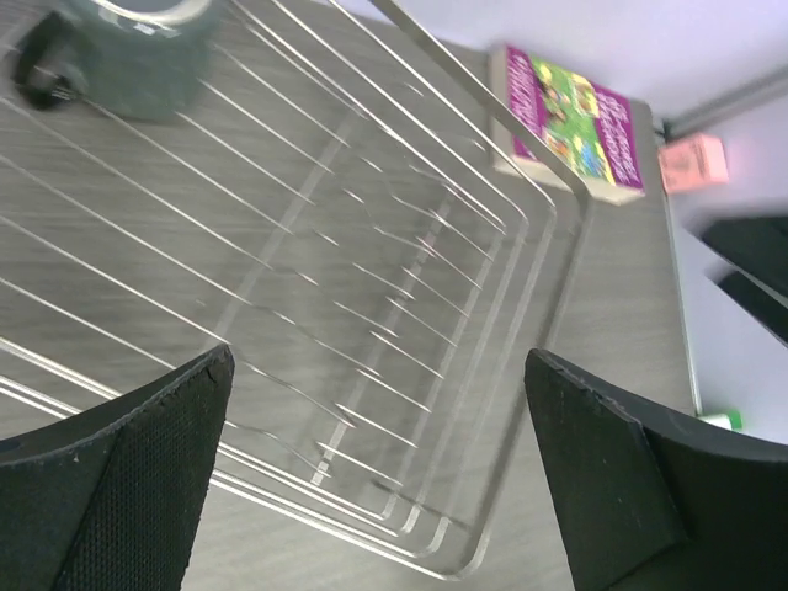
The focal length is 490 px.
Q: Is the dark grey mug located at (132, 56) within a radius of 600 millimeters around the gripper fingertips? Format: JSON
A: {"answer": true}
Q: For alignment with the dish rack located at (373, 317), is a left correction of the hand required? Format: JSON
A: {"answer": true}
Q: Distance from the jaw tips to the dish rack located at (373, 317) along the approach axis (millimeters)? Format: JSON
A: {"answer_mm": 164}
